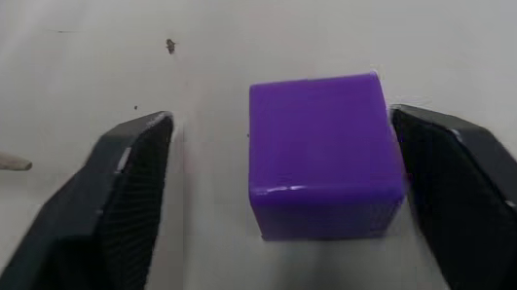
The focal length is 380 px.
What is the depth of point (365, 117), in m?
0.081
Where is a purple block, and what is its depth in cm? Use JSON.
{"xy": [321, 152], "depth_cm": 7.8}
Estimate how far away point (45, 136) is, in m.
0.119
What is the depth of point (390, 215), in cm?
7.8
